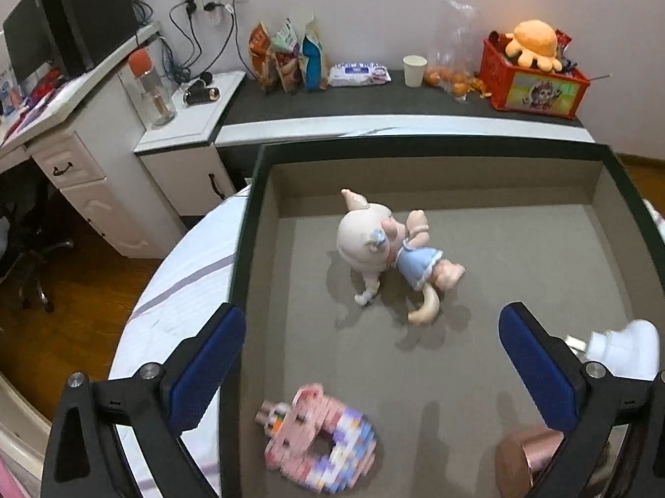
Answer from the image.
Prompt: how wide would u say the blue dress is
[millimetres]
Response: ~21 mm

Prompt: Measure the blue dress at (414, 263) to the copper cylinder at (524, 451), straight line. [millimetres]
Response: ~118 mm

